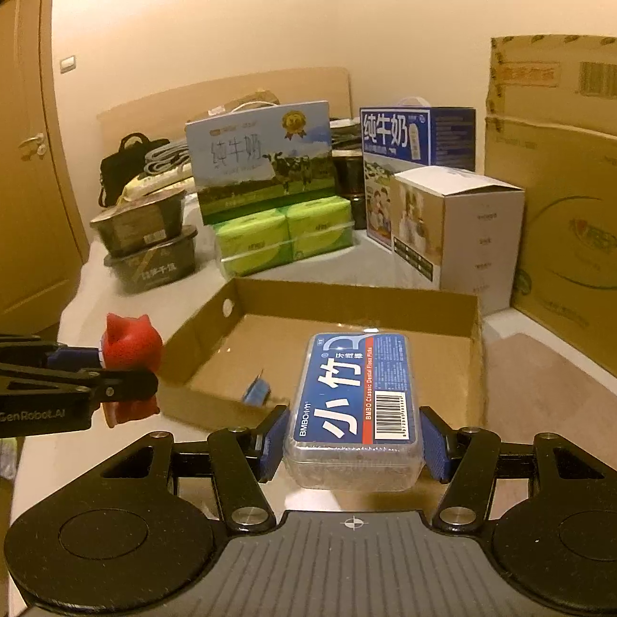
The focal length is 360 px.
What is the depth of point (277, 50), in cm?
135.4
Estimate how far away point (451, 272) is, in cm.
41.5
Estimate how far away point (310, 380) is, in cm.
14.0
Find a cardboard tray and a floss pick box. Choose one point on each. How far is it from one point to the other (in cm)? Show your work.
Cardboard tray: at (354, 294), depth: about 44.5 cm
Floss pick box: at (357, 399), depth: about 13.0 cm
Offset across the image: about 6.9 cm
Depth offset = 44.5 - 13.0 = 31.5 cm
Total distance = sqrt(offset across the image^2 + depth offset^2) = sqrt(6.9^2 + 31.5^2) = 32.2 cm
